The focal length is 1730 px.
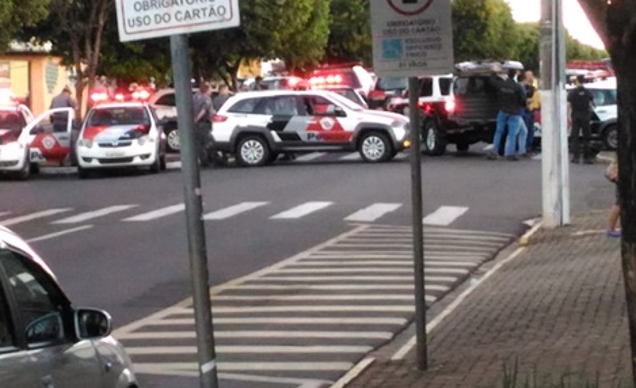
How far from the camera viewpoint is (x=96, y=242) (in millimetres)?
22332

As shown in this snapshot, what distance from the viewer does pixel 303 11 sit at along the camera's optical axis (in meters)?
63.0

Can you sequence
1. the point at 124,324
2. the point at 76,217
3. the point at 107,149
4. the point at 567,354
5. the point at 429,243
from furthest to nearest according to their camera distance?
1. the point at 107,149
2. the point at 76,217
3. the point at 429,243
4. the point at 124,324
5. the point at 567,354

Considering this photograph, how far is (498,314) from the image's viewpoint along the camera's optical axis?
15300 mm

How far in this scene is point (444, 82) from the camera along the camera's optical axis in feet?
137

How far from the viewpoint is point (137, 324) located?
1509 centimetres

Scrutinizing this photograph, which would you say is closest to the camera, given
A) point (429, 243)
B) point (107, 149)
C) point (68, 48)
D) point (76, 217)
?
point (429, 243)

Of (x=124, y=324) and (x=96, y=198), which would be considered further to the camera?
(x=96, y=198)

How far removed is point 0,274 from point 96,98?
40.6 meters

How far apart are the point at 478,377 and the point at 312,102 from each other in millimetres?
27253

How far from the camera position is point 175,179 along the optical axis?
3481cm

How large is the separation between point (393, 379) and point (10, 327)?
595 cm

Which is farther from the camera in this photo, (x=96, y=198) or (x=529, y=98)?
(x=529, y=98)

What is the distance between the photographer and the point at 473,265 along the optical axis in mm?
19867

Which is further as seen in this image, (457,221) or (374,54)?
(457,221)

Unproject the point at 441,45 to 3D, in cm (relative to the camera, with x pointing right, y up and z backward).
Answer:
(89, 107, -1249)

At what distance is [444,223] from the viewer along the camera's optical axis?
82.4 feet

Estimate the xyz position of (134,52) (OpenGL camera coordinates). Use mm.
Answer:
(-6176, 4781, -58260)

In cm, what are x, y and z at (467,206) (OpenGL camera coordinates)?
(238, -21, -2760)

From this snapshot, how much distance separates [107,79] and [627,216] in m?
56.0

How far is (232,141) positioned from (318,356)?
25.1m

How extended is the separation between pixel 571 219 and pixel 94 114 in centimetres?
1528

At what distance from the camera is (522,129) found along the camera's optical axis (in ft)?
124
